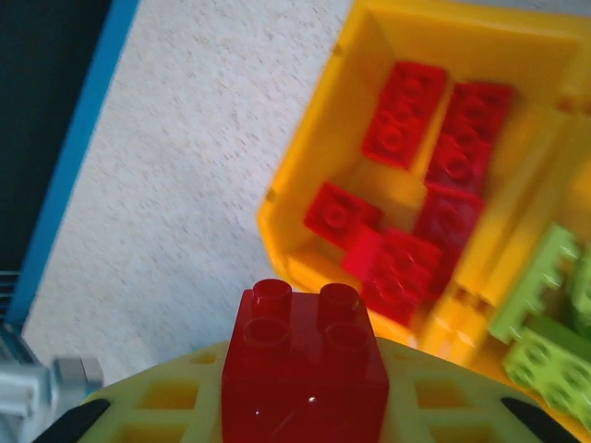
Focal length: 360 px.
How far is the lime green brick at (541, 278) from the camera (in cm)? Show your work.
Actual span ≈ 6.4 cm
Endpoints: (503, 342), (570, 232)
Span in the image = √((570 - 503)² + (342 - 232)²) = 129 px
Distance from the camera = focal length · actual span / span in the image = 360 · 6.4 / 129 = 17.9 cm
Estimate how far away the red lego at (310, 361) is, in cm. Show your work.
Actual span ≈ 3.1 cm
Endpoints: (225, 361), (381, 361)
Span in the image = 381 - 225 = 156 px
Distance from the camera = focal length · actual span / span in the image = 360 · 3.1 / 156 = 7.2 cm
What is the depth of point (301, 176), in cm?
21.1
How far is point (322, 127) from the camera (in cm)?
20.5
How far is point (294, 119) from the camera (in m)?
0.30
